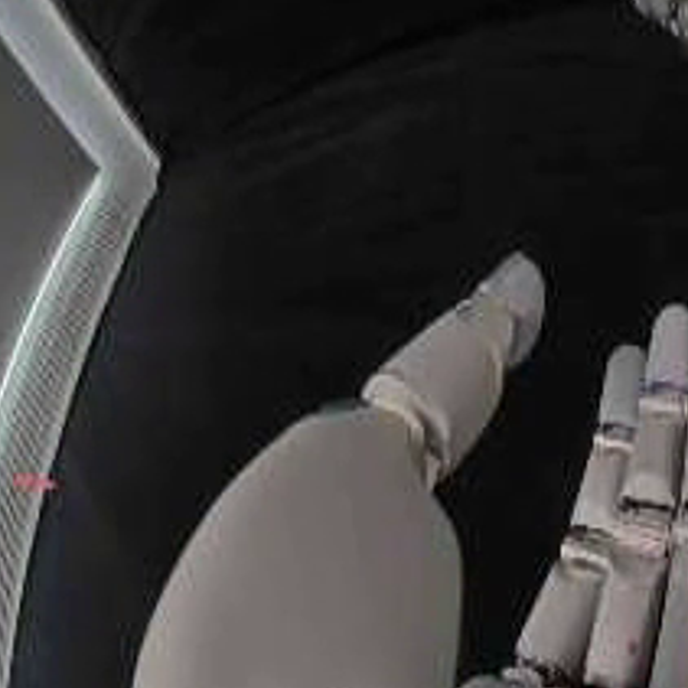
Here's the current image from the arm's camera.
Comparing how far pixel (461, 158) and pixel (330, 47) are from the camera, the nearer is pixel (461, 158).
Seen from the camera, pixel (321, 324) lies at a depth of 1050 mm.
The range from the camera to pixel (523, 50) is 1138 mm.
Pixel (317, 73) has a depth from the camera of 1680 mm.
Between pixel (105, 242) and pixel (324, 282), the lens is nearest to pixel (324, 282).
